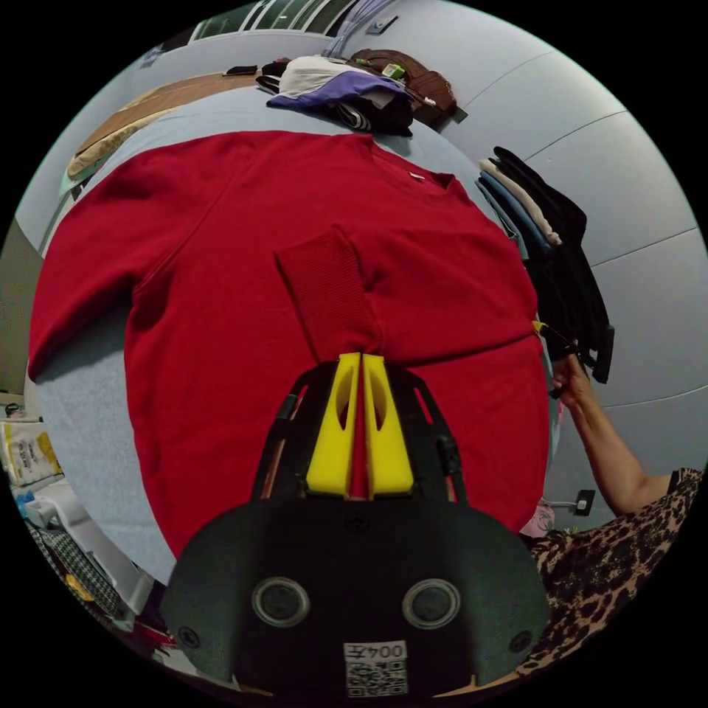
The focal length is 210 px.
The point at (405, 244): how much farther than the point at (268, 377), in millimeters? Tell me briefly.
The point at (405, 244) sits 37 millimetres further back.
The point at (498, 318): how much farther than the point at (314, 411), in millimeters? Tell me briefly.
The point at (498, 318) sits 182 millimetres further back.
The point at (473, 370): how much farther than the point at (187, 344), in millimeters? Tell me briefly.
The point at (473, 370) sits 114 millimetres further back.
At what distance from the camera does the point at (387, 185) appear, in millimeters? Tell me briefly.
Estimated at 224 millimetres.
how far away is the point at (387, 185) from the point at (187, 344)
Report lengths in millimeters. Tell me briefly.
roughly 299 millimetres
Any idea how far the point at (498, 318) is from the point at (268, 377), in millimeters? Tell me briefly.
Approximately 313 millimetres.
